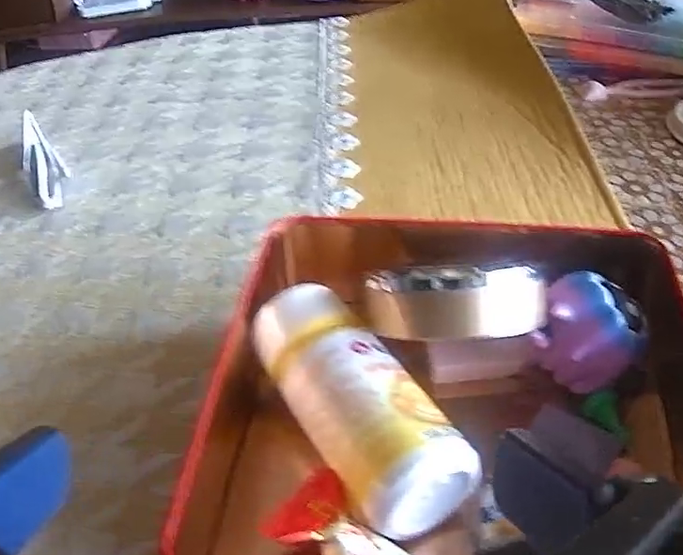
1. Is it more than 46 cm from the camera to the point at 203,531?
No
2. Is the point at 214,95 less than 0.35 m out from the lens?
No
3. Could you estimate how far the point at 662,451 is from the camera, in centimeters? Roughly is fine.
I'd estimate 27 cm.
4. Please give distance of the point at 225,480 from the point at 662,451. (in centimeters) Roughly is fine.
I'd say 18 cm.
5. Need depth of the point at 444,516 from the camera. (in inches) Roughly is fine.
About 10 in from the camera.
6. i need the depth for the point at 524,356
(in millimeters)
Roughly 300 mm.
